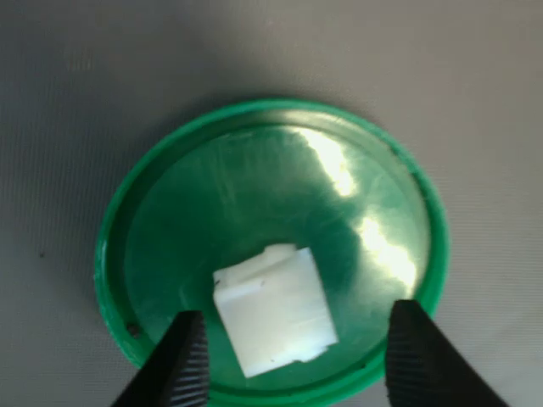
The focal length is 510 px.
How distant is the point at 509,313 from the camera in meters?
0.149

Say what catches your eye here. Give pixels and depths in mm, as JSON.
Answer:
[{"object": "white terminal", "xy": [274, 309], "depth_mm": 126}, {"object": "lid", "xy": [229, 195], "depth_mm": 124}, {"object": "grey mat", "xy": [476, 76], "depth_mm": 122}]

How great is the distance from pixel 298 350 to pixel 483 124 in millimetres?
72

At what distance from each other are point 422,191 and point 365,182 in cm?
1.4

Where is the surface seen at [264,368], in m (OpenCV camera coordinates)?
(-0.002, 0.042, 0.132)

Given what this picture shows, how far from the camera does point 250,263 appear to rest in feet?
0.417

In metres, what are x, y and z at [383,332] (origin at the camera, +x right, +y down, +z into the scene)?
(0.031, 0.036, 0.143)

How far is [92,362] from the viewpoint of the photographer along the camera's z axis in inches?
5.55

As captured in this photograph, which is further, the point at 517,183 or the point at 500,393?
the point at 500,393

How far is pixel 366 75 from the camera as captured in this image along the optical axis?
0.119m

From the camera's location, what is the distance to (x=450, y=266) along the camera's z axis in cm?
14.1

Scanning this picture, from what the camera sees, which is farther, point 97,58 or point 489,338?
point 489,338

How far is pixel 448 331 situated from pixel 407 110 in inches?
2.64

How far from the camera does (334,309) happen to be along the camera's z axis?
0.138 metres

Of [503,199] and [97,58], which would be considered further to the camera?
[503,199]

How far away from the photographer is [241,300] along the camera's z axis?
125mm

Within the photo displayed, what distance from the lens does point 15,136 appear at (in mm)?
117
